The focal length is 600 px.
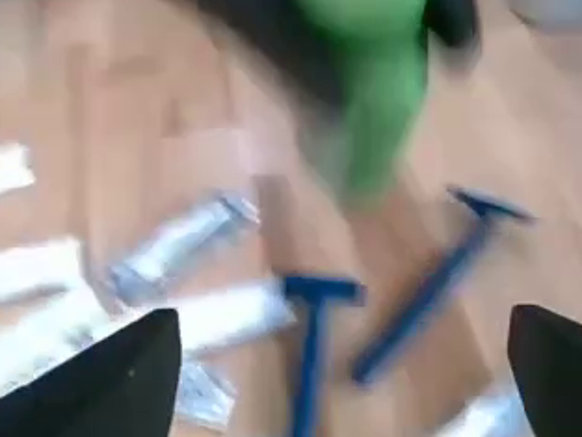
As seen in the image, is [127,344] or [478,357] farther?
[478,357]

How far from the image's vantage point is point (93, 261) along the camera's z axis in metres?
0.31

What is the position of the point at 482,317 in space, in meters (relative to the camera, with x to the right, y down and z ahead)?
(0.088, 0.045, 0.275)

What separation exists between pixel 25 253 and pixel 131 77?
133mm

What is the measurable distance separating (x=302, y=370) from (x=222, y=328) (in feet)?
0.14

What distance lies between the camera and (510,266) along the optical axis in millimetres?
288

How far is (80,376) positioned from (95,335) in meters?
0.22

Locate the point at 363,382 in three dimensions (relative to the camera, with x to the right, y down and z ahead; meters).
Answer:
(0.031, 0.070, 0.259)

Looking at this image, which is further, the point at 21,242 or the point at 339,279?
the point at 21,242

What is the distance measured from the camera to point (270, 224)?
31.2cm

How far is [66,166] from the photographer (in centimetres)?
34.4

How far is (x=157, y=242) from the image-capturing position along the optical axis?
0.30m

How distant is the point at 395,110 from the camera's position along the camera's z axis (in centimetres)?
10.6

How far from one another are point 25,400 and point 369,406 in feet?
0.68

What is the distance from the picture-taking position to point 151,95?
371 mm

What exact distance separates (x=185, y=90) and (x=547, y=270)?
0.755 ft

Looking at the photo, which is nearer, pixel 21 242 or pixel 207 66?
pixel 21 242

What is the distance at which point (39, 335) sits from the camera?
0.932ft

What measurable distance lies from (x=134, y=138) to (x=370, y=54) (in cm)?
27.3

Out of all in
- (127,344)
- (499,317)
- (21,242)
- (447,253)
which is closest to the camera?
(127,344)

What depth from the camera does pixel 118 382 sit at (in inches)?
3.03

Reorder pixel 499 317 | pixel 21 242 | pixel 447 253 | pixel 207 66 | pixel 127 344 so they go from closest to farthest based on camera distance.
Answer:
pixel 127 344 → pixel 499 317 → pixel 447 253 → pixel 21 242 → pixel 207 66

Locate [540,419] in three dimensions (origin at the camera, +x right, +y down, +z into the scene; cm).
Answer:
(4.0, 3.2, 9.5)
